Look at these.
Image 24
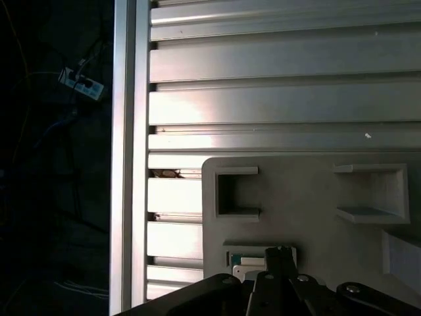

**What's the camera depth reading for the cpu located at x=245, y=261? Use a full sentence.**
The cpu located at x=245, y=261 lies at roughly 20.2 centimeters from the camera.

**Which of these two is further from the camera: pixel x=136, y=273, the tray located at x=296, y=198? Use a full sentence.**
Of pixel x=136, y=273 and the tray located at x=296, y=198, the one sitting further away is pixel x=136, y=273.

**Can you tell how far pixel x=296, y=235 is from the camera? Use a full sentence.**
Seen from the camera, pixel x=296, y=235 lies at a depth of 20.4 centimeters.

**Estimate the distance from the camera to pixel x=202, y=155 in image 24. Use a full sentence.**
Pixel x=202, y=155 in image 24 lies at roughly 22.9 centimeters from the camera.

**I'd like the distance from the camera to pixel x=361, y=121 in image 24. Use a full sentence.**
Seen from the camera, pixel x=361, y=121 in image 24 lies at a depth of 20.3 centimeters.

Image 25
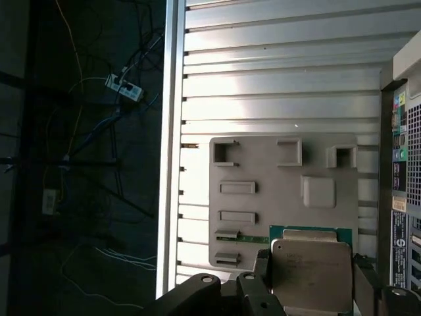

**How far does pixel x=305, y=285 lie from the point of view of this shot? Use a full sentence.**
Along the camera's viewing axis, pixel x=305, y=285 is 15.3 centimeters out.

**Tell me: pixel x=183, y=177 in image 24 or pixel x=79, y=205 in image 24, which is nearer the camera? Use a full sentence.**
Of pixel x=183, y=177 in image 24 and pixel x=79, y=205 in image 24, the lower depth value goes to pixel x=183, y=177 in image 24.

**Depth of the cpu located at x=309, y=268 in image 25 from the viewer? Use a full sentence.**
Judging by eye, the cpu located at x=309, y=268 in image 25 is 15.5 centimeters from the camera.

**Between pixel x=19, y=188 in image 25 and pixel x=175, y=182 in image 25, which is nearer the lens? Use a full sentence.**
The nearer to the camera, of pixel x=175, y=182 in image 25 and pixel x=19, y=188 in image 25, is pixel x=175, y=182 in image 25.

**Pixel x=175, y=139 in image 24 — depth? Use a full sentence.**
Judging by eye, pixel x=175, y=139 in image 24 is 23.5 centimeters from the camera.

